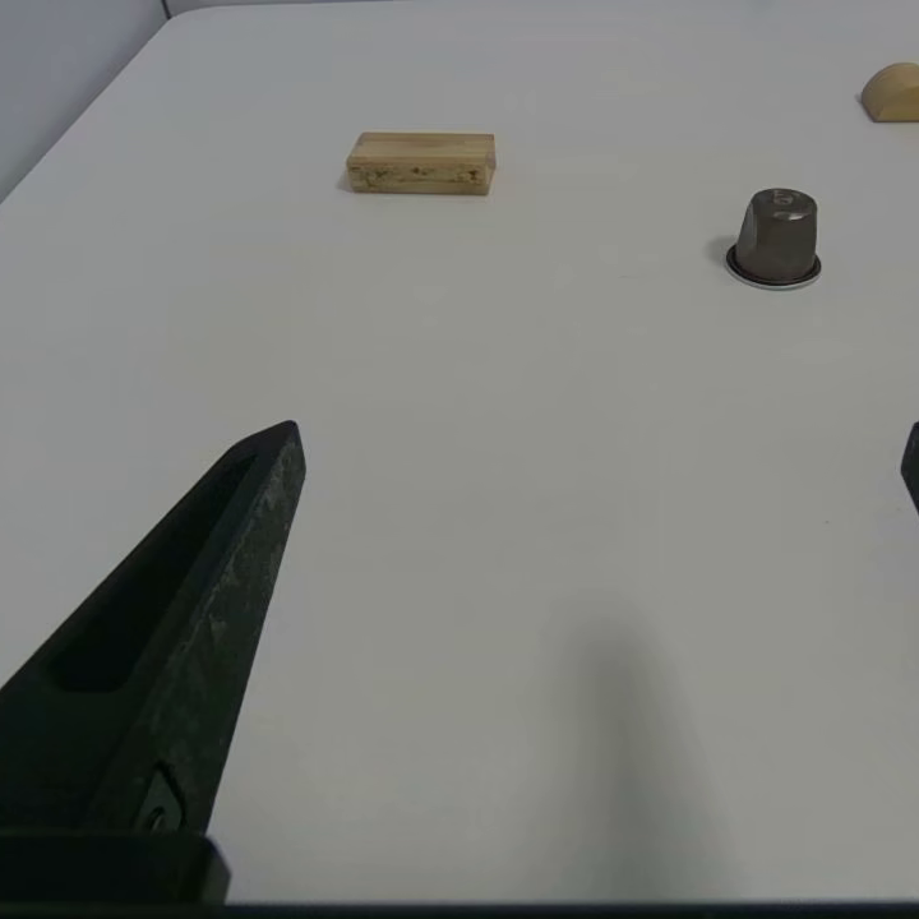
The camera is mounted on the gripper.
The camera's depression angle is 44 deg.
